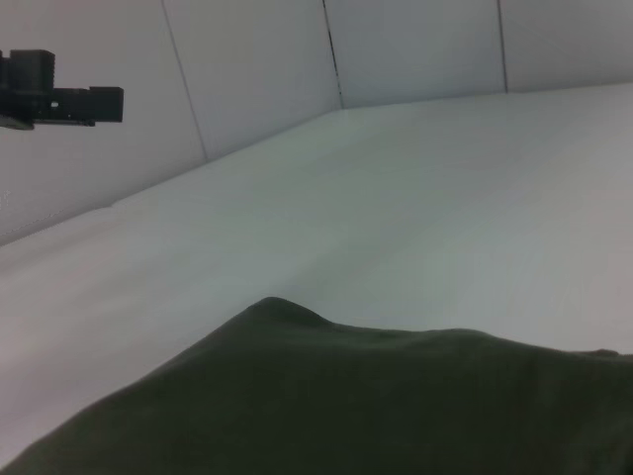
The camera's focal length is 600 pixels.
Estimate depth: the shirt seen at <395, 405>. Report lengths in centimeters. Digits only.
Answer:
30.4
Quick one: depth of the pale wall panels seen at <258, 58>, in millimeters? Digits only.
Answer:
1156
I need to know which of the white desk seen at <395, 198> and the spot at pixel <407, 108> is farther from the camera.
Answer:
spot at pixel <407, 108>
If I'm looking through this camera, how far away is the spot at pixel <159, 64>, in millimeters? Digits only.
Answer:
1003
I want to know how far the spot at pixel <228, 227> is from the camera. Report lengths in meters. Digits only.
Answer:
0.684
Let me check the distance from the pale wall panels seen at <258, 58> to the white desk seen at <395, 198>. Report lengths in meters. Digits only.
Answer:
0.621
